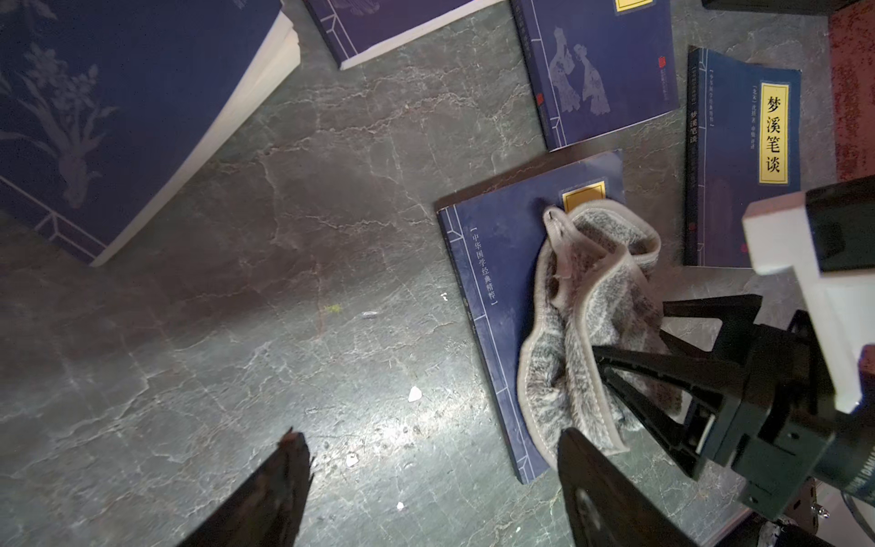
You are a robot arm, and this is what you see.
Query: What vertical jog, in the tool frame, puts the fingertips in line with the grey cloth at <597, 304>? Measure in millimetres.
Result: down 24 millimetres
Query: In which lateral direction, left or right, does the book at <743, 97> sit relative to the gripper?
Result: right
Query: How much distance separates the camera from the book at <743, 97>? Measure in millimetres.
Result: 297 millimetres
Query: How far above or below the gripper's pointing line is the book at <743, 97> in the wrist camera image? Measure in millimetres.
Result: up 95 millimetres
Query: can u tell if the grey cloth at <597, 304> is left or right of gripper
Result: right
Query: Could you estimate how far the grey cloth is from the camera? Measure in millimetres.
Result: 207 millimetres
